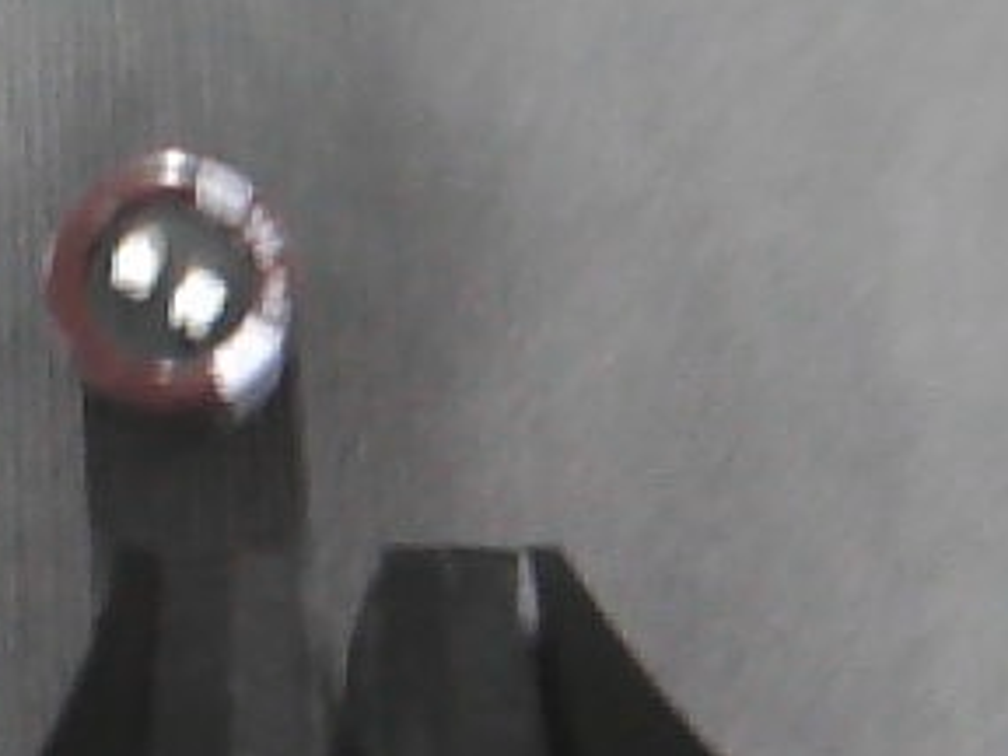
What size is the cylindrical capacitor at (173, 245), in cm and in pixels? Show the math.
Physical size ≈ 3.2 cm
Edge pixels: (158, 412), (182, 150)
Size in pixels = √((182 - 158)² + (412 - 150)²) = 263 px
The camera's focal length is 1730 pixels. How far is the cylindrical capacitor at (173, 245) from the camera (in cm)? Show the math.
Depth = focal length · physical size / size in pixels = 1730 · 3.2 / 263 = 21.0 cm
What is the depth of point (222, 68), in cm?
25.3
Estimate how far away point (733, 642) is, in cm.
23.9
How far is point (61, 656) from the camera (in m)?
0.238
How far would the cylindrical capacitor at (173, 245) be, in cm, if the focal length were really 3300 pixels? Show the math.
Depth = focal length · physical size / size in pixels = 3300 · 3.2 / 263 = 40.2 cm
